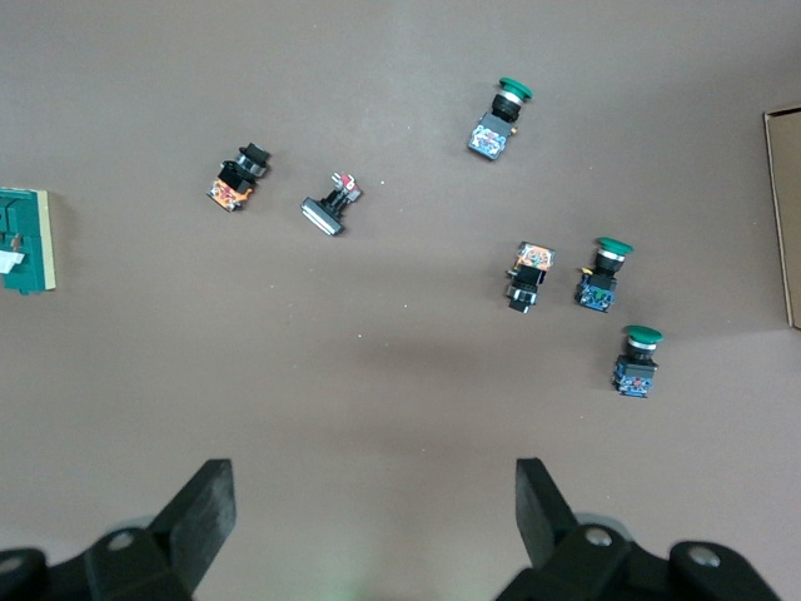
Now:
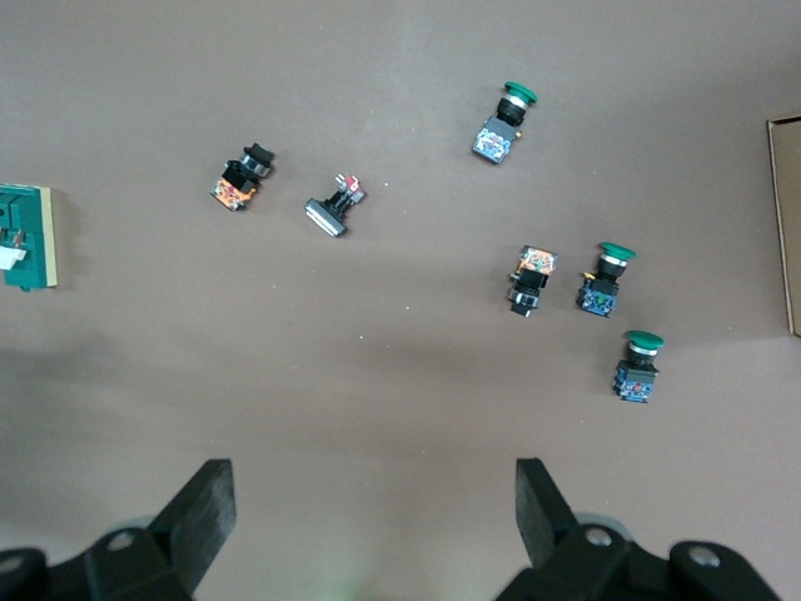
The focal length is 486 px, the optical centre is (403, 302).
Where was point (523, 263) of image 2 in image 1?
[521, 259]
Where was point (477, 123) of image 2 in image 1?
[472, 120]
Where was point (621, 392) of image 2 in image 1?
[620, 387]
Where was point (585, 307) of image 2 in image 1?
[583, 302]
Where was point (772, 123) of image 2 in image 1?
[769, 115]
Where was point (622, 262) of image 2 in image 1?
[620, 257]
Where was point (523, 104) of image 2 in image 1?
[518, 100]
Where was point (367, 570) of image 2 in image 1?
[369, 568]
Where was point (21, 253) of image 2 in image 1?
[19, 256]
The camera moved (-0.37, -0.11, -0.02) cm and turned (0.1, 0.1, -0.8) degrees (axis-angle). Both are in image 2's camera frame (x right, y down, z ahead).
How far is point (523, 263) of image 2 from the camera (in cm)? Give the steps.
Match in image 1: (521, 259)
Lens distortion: small
With the camera's turn undone = (521, 259) rotated by (-0.1, -0.1, 0.8) degrees = (521, 262)
Disparity in x = 521 - 523 = -2 px, too small to triangulate
Depth by eye ≈ 53.7 cm
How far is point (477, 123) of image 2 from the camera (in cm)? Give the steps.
Match in image 1: (472, 120)
Lens distortion: small
With the camera's turn undone = (472, 120) rotated by (-0.1, -0.1, 0.8) degrees = (474, 122)
Disparity in x = 474 - 477 = -3 px, too small to triangulate
Depth by eye ≈ 52.9 cm
